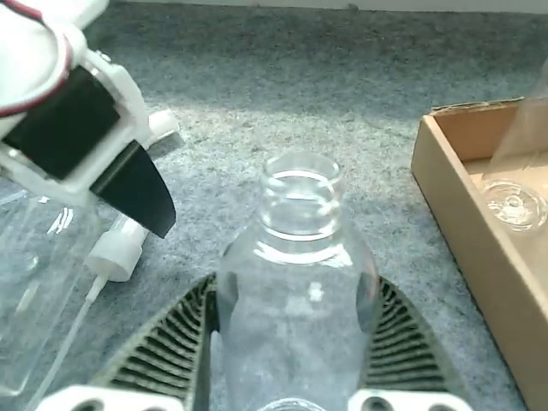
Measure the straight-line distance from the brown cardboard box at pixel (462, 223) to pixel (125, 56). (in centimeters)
30.9 cm
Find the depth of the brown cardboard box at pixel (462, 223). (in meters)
0.189 m
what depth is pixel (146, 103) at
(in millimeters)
299 mm
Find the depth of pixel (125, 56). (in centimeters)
34.3 cm
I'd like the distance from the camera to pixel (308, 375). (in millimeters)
112 mm
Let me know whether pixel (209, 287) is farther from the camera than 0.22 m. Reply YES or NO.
NO
